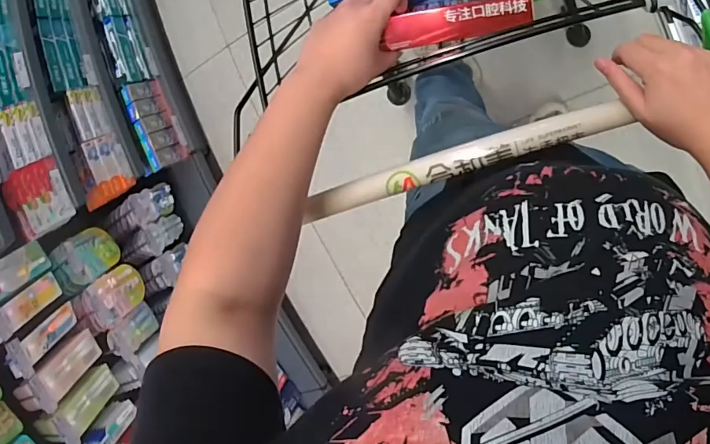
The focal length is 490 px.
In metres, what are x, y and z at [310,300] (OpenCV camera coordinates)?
(-0.154, 0.261, 1.620)

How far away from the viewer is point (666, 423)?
0.188 metres

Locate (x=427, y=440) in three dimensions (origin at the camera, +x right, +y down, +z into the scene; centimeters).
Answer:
(2.8, 9.6, 19.6)

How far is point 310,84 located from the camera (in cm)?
41.9

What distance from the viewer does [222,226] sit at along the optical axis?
0.364 m

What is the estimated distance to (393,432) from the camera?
20.3cm

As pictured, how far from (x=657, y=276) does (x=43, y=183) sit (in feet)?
3.875

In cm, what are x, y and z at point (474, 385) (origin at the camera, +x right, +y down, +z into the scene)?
(5.6, 8.1, 22.4)

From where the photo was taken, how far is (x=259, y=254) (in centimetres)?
37.6

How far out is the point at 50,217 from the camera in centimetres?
96.9

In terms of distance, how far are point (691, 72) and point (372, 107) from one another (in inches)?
40.43

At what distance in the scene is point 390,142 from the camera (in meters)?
1.280

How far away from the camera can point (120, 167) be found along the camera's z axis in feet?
4.083

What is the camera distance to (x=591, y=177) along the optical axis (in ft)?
1.123
